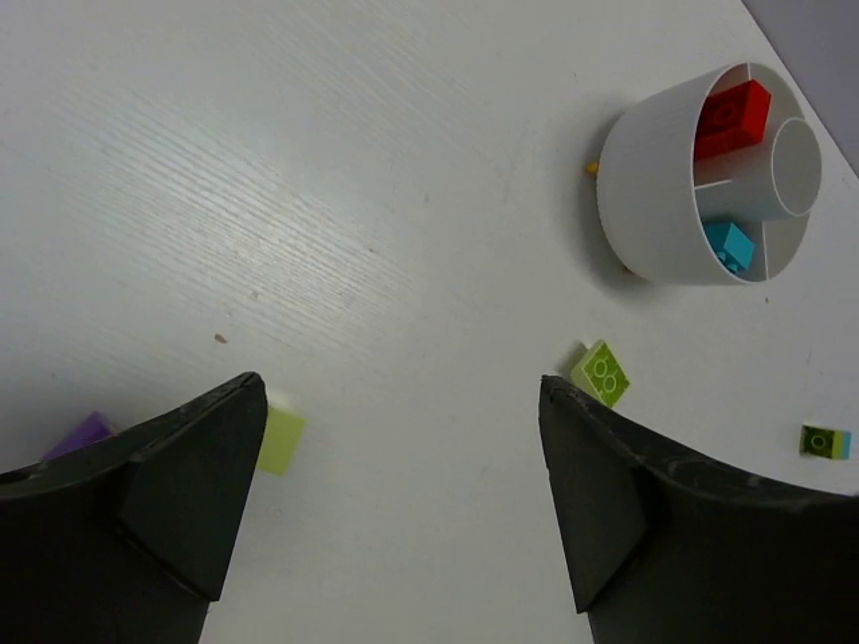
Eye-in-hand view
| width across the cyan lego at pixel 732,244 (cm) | 2.4 |
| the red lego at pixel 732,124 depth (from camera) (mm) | 312 |
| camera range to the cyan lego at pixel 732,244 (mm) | 349 |
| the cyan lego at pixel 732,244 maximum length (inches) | 1.6 |
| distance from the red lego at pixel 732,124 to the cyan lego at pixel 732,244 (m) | 0.079 |
